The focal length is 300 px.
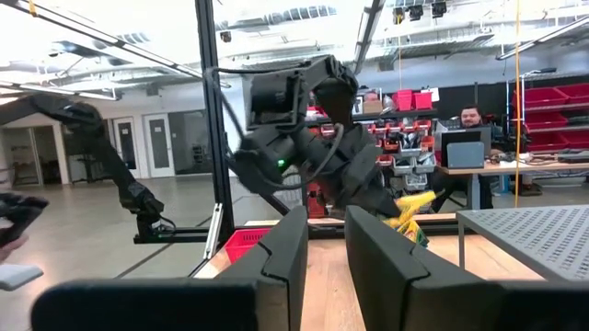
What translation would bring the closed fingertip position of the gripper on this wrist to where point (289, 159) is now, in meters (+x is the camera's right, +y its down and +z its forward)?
(-0.022, -0.028, 0.275)

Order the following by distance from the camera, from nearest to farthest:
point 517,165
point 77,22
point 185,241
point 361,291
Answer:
point 361,291, point 185,241, point 517,165, point 77,22

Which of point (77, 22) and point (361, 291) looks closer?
point (361, 291)

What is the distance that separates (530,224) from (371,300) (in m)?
0.409

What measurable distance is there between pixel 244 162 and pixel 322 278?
0.326m

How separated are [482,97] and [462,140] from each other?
2006mm

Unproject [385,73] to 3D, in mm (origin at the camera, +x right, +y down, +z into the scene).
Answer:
(1294, -1410, 4474)

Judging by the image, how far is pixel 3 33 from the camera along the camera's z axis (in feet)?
10.908

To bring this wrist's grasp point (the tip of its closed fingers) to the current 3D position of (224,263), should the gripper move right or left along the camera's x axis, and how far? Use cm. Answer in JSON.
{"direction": "left", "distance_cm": 17.7}

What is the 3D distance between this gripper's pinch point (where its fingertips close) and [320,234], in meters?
0.693

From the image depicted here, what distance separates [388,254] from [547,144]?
4.511 metres

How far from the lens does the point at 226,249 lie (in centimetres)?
62.0

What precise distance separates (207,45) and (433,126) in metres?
2.009

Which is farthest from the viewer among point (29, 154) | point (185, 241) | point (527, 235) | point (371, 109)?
point (29, 154)

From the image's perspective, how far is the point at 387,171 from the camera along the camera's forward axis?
8.027ft

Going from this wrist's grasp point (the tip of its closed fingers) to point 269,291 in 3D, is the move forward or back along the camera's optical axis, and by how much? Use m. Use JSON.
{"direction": "back", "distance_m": 0.070}

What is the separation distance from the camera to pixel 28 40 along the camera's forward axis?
353.7 centimetres

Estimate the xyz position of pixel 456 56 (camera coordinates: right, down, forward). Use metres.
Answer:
(2.283, -1.600, 4.292)

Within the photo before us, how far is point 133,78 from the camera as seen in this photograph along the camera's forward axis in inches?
186.74

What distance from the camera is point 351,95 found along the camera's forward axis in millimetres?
606

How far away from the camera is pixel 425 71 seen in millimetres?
4363

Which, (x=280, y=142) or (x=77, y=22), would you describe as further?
(x=77, y=22)

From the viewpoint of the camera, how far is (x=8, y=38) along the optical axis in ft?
11.248

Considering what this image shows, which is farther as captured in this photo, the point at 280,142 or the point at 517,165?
the point at 517,165

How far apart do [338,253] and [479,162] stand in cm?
186.3

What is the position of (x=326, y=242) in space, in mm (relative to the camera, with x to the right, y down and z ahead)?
(70, 190, 760)

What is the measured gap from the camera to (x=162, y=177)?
16.419ft
